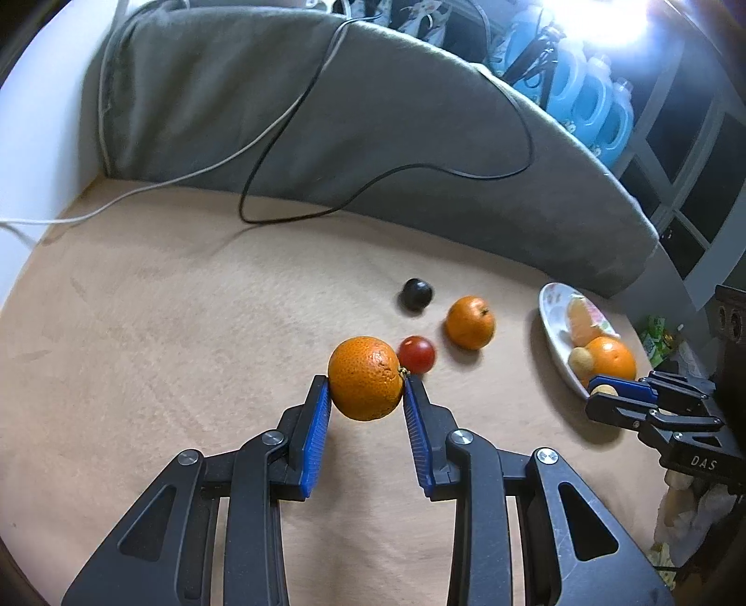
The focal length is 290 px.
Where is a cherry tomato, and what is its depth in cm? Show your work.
Pixel: (416, 354)
Opposite edges: (403, 340), (431, 368)
Size in the image = √((431 - 403)² + (368 - 340)²) = 40 px
Physical size ≈ 2.6 cm
Depth = focal length × physical size / size in the image = 290 × 2.6 / 40 = 18.9 cm
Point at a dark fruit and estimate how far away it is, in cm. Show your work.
Pixel: (416, 294)
Opposite edges: (407, 311), (424, 280)
Size in the image = √((424 - 407)² + (311 - 280)²) = 35 px
Physical size ≈ 2.7 cm
Depth = focal length × physical size / size in the image = 290 × 2.7 / 35 = 22.4 cm
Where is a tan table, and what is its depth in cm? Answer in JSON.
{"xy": [163, 336], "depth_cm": 13.8}
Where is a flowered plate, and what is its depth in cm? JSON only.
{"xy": [555, 345], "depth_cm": 21.3}
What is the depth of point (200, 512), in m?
0.051
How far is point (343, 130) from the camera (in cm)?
22.0
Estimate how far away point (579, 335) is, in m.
0.260
